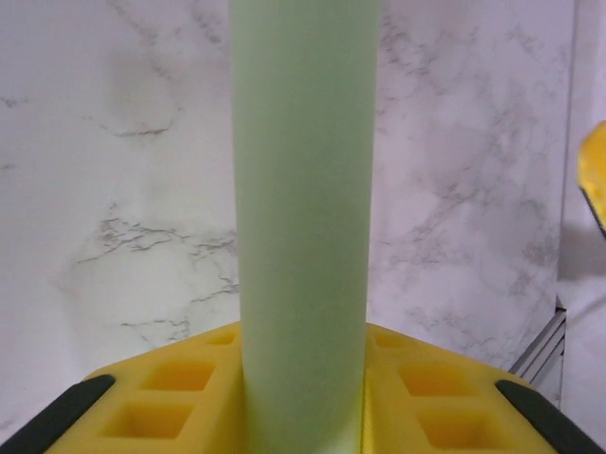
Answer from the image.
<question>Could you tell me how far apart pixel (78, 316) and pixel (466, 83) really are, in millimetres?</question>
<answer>Straight line: 300 millimetres.</answer>
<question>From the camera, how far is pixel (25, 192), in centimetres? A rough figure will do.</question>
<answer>Estimated at 11 centimetres.</answer>
